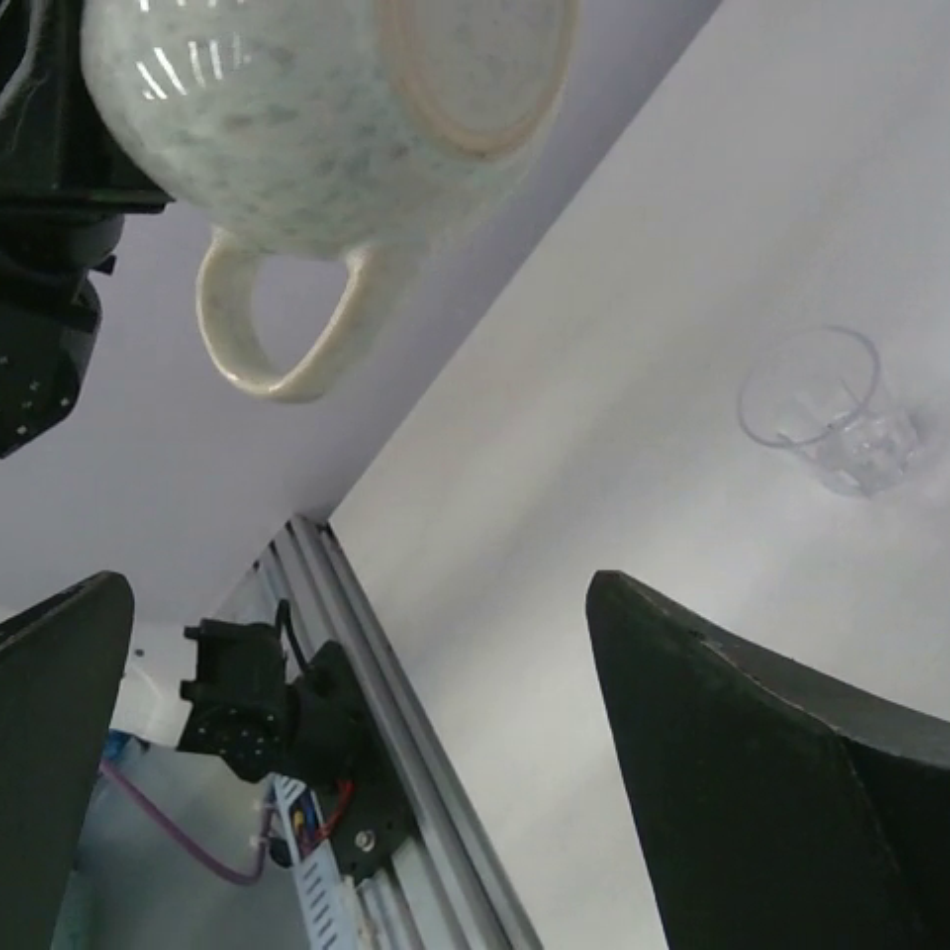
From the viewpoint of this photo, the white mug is 13.4 cm away.
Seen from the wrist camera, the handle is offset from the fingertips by 0.5 cm right.
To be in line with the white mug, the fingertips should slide 0.3 cm left.
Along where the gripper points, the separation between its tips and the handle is 5.5 cm.
